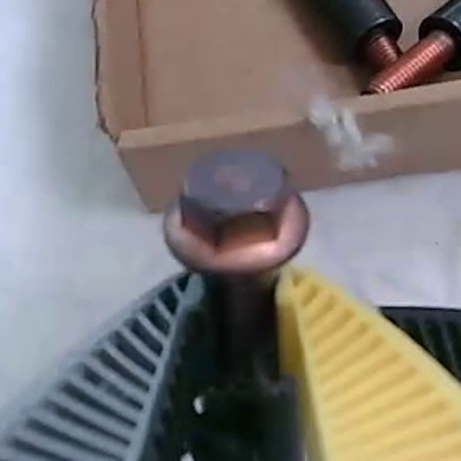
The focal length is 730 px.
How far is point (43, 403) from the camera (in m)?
0.094
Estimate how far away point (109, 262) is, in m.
0.218
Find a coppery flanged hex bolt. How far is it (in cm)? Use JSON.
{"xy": [239, 219], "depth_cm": 10.7}
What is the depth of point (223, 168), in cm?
11.4
